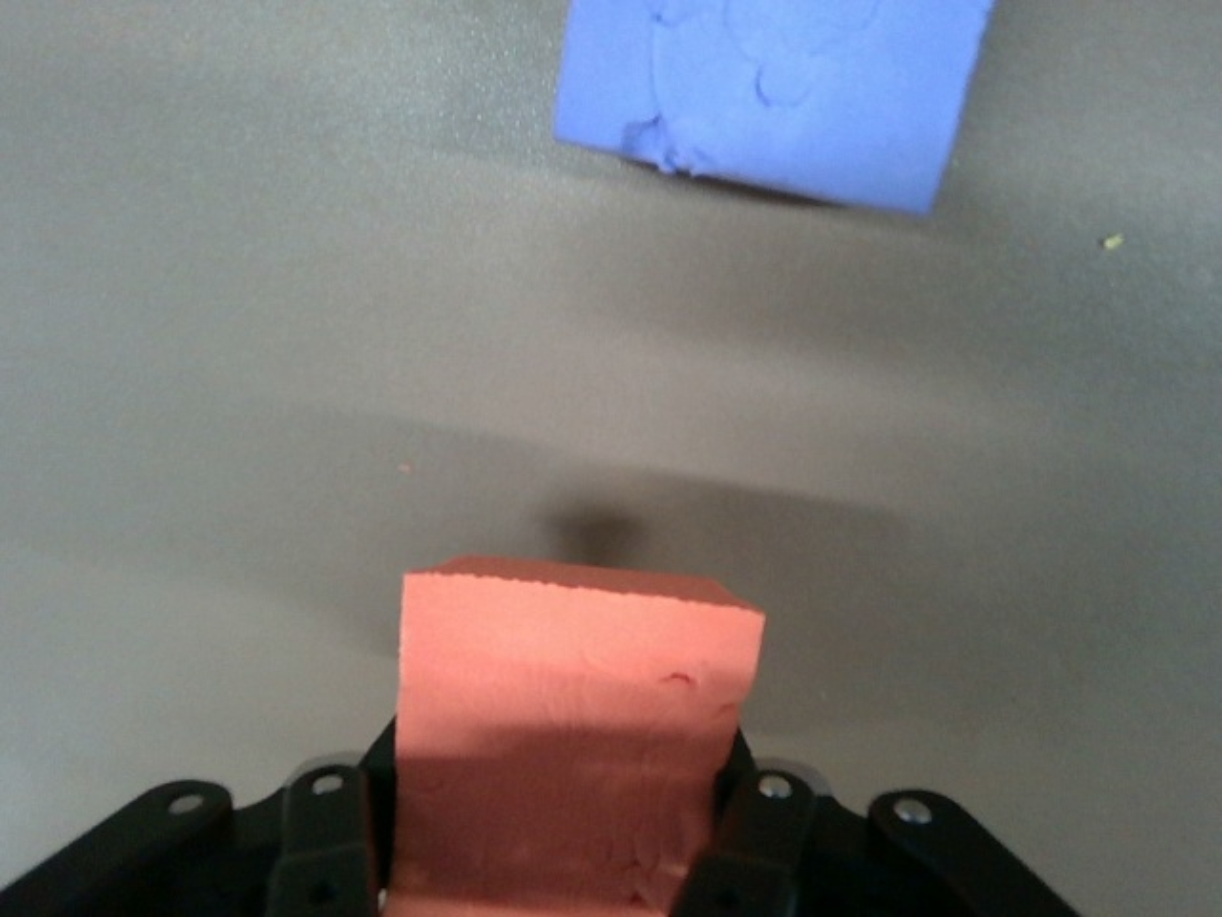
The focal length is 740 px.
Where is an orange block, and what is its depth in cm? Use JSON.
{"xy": [569, 696], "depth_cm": 11.6}
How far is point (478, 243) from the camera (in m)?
0.185
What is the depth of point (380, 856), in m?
0.118
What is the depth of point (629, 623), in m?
0.115
